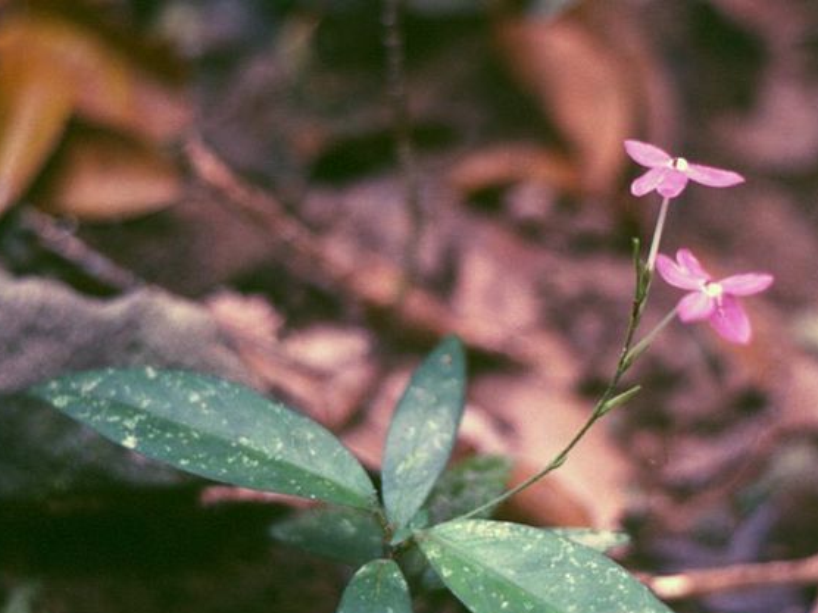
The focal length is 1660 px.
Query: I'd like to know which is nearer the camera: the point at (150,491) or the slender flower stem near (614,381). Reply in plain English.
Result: The slender flower stem near (614,381) is closer.
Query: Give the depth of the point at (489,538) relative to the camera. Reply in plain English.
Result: Somewhere near 264 millimeters.
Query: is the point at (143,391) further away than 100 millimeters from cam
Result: Yes
